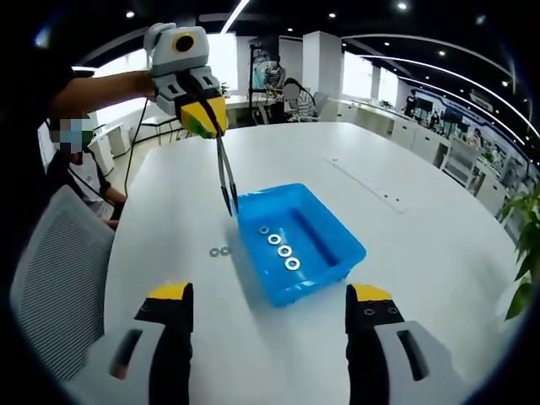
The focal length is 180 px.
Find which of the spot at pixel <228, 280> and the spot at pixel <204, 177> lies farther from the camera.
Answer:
the spot at pixel <204, 177>
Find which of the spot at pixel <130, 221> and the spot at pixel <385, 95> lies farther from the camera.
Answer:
the spot at pixel <385, 95>
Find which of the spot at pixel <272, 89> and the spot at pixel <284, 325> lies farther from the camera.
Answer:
the spot at pixel <272, 89>
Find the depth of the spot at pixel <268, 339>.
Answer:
15.3 centimetres
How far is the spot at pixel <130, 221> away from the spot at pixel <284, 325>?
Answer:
34.9 centimetres
